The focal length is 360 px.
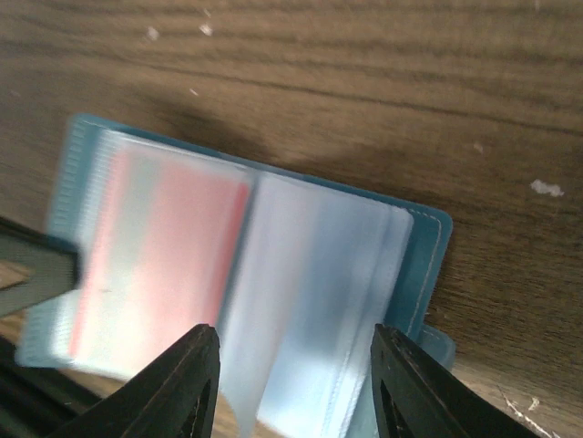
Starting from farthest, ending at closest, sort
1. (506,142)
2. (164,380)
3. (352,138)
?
(352,138), (506,142), (164,380)

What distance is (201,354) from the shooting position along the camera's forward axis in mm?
79

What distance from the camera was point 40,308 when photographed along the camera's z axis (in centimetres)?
14.0

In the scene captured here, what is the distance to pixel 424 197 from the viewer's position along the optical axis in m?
0.134

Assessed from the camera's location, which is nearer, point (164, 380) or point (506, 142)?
point (164, 380)

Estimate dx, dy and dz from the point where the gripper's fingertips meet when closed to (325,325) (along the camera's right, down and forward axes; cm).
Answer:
(1.2, 0.6, 3.9)

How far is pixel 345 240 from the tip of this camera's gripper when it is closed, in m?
0.048

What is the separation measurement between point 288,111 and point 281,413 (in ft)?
0.410

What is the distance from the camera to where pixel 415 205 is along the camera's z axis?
0.135 meters

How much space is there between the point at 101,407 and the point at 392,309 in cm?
10.3

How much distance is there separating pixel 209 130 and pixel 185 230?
5.5 cm

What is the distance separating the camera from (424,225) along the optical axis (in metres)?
0.131

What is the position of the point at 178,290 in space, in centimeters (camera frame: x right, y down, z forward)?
(-4.5, 2.9, 14.3)

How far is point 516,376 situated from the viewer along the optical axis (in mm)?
123

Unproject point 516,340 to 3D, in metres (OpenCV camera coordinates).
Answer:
(0.079, 0.043, 0.123)

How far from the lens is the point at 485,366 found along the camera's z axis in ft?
0.415

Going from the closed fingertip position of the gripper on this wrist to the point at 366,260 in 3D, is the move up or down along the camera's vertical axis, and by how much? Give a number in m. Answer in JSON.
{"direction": "up", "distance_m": 0.019}

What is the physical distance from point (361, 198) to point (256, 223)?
4.3cm

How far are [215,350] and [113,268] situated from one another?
7.0cm

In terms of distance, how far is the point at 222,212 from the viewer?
0.468 feet

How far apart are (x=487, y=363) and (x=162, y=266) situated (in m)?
0.127

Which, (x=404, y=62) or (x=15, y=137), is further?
(x=15, y=137)

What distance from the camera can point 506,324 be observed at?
124 millimetres

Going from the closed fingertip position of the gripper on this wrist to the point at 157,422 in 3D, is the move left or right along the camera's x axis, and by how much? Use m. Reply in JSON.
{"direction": "left", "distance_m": 0.023}

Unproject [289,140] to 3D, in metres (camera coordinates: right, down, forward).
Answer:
(0.000, -0.034, 0.154)

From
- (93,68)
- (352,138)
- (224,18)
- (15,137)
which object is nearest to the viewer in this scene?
(352,138)
